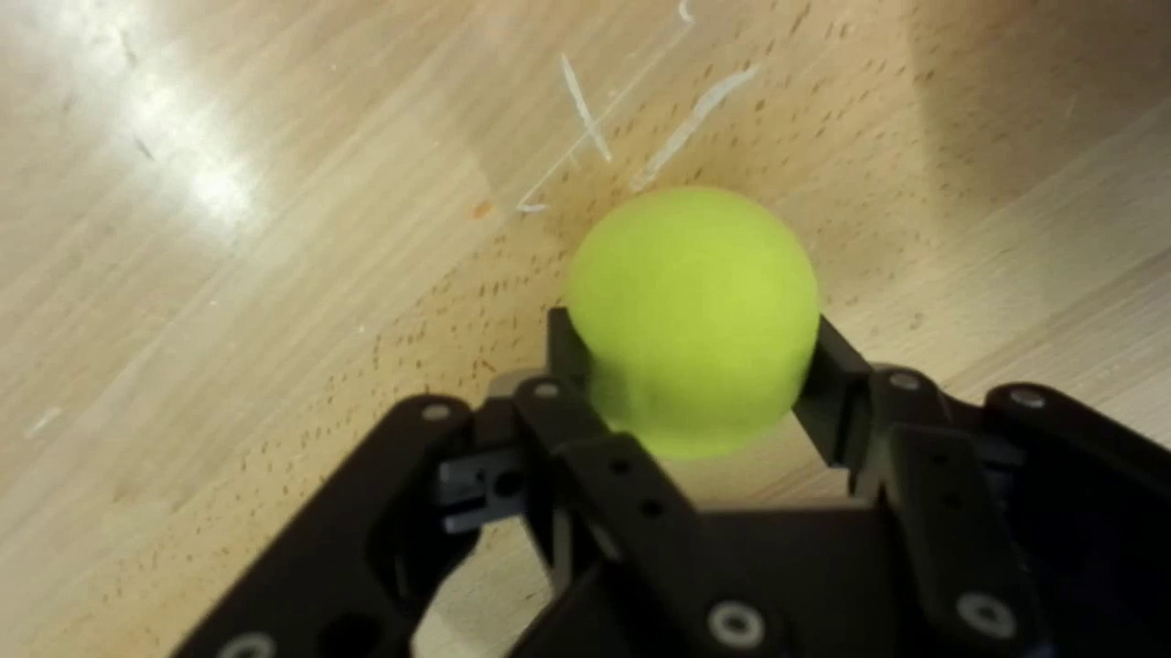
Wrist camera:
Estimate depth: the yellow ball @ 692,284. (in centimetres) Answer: 14.0 cm
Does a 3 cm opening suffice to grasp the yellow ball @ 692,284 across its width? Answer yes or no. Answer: no
